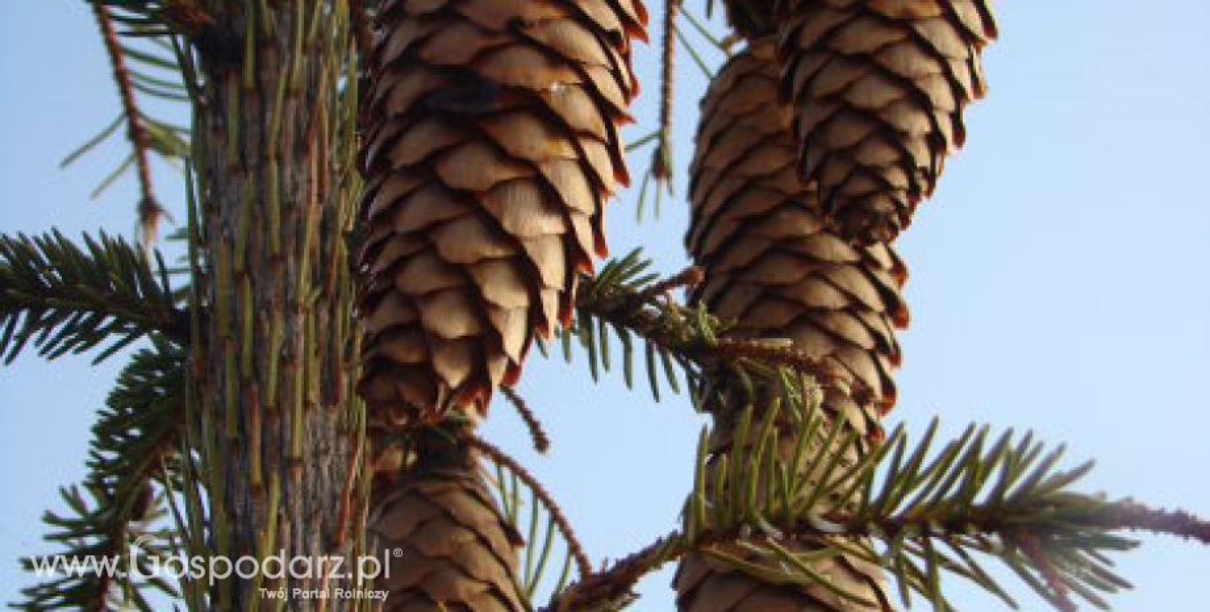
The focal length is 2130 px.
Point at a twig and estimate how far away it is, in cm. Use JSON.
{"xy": [541, 496], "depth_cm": 42.7}
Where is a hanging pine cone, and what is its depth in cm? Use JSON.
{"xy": [785, 237], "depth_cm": 44.0}
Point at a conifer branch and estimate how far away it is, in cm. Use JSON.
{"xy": [679, 332], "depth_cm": 40.2}
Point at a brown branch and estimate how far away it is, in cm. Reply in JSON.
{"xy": [132, 125], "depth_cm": 53.9}
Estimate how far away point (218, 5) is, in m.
0.370
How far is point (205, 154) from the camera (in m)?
0.364
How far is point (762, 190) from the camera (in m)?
0.450
